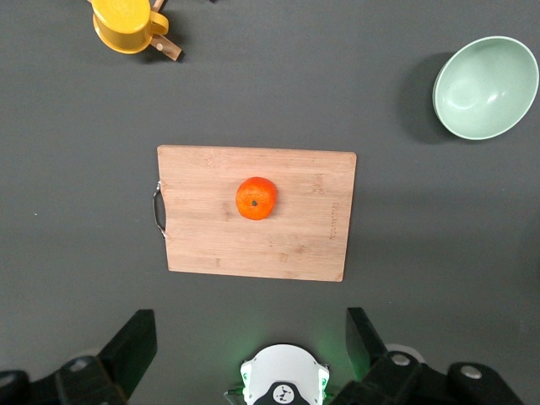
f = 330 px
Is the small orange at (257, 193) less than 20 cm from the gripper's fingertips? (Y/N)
N
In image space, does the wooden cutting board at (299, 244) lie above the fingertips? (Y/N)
Y
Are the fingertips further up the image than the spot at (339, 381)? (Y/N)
Y
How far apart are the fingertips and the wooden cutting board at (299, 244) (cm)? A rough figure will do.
about 43 cm
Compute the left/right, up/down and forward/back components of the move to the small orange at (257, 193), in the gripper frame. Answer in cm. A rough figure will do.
1 cm left, 5 cm up and 35 cm forward
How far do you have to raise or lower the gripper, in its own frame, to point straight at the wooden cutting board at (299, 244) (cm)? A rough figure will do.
4 cm down
